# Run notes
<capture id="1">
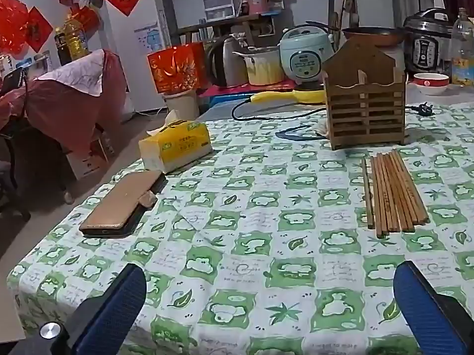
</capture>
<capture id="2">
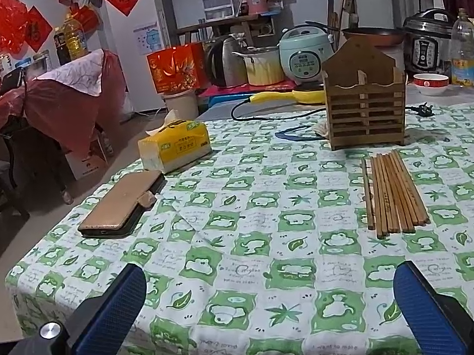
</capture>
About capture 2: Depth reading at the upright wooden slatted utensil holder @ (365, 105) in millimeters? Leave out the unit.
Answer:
513
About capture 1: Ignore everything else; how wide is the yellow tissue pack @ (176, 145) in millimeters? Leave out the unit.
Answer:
86
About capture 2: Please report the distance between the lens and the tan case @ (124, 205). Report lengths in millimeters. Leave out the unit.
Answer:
412
